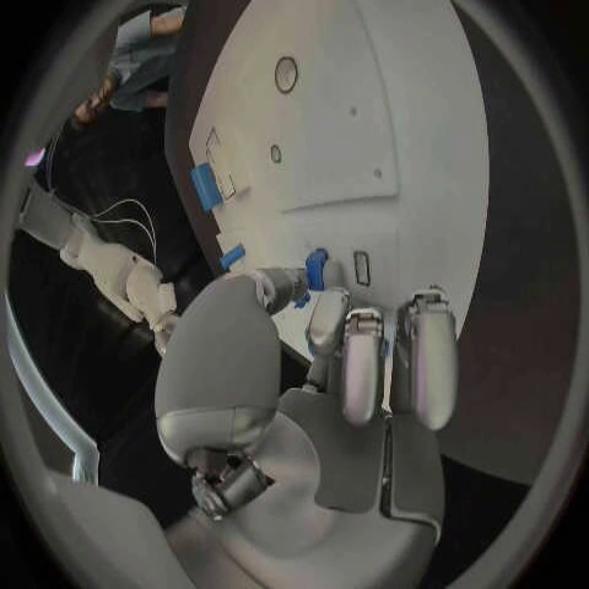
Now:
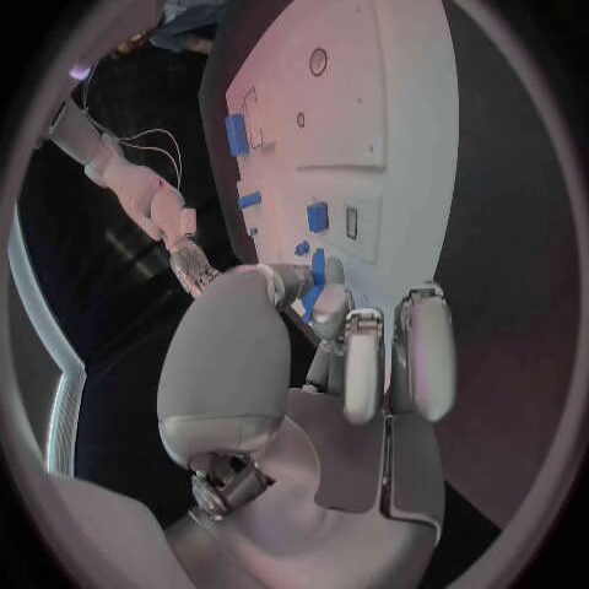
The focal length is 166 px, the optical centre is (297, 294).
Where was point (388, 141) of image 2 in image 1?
[398, 158]
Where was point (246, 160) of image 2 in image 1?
[221, 211]
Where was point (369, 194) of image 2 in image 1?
[382, 231]
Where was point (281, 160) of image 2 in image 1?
[260, 205]
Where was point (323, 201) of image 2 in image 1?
[321, 248]
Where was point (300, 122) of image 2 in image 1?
[274, 157]
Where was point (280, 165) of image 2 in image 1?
[260, 211]
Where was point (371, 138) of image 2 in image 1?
[376, 158]
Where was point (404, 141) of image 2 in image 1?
[419, 155]
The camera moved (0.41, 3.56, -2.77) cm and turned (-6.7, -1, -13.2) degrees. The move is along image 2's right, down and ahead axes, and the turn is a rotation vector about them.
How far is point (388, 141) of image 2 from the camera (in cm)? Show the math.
Match in image 1: (398, 158)
Lens distortion: too large to triangulate
Depth by eye ≈ 9.0 cm
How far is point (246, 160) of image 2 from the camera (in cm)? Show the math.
Match in image 1: (221, 211)
Lens distortion: too large to triangulate
Depth by eye ≈ 27.1 cm
